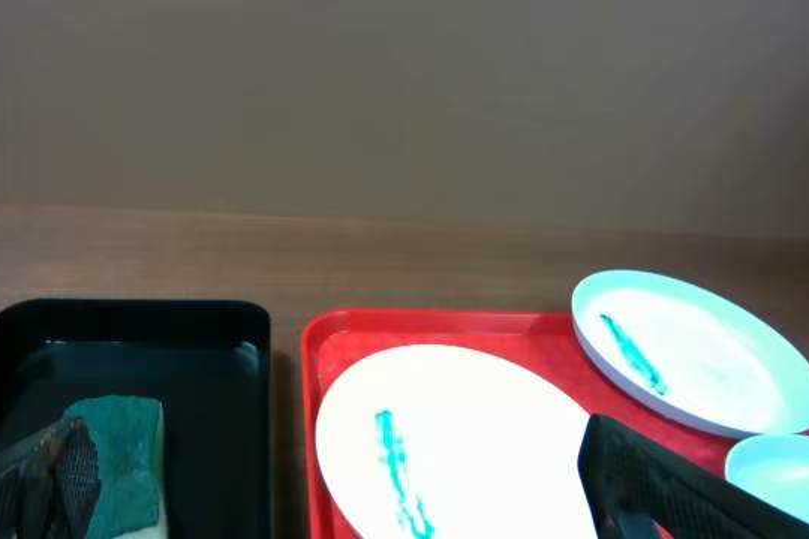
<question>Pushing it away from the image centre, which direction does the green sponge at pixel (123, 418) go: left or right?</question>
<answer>left</answer>
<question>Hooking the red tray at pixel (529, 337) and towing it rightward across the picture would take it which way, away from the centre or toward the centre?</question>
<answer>away from the centre</answer>
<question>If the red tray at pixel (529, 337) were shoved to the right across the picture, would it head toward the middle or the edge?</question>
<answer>the edge</answer>
